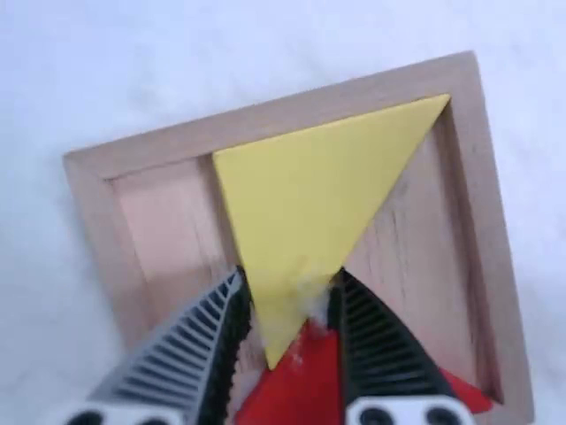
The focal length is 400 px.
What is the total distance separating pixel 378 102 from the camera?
0.470 feet

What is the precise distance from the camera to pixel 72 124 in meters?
0.149

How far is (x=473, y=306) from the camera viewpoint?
0.503ft

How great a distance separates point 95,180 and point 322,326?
0.304 feet

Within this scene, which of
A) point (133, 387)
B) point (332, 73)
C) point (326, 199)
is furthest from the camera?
point (332, 73)

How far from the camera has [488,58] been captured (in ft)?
0.503

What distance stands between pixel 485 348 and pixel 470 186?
63 millimetres

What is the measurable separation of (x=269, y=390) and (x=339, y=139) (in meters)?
0.092

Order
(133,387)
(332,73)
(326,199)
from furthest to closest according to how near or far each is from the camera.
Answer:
(332,73)
(326,199)
(133,387)

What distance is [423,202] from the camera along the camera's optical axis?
5.94 inches

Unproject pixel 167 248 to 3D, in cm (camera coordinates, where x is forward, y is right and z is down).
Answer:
(14.8, -4.3, 1.2)

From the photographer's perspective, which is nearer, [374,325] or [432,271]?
[374,325]

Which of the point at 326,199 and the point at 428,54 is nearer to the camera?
the point at 326,199

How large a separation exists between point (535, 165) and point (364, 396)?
125 mm

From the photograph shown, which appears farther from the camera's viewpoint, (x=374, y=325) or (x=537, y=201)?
(x=537, y=201)

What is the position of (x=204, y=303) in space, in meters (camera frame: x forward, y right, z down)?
(0.106, -0.021, 0.023)

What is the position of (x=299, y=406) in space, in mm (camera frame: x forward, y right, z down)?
(140, 6, 67)

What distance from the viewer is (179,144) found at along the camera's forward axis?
0.463 feet

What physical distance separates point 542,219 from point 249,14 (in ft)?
0.448

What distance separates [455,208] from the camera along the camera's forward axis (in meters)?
0.152

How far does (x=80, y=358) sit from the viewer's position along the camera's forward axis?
150 mm

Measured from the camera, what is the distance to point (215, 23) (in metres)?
0.150

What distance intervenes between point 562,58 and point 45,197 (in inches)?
8.00
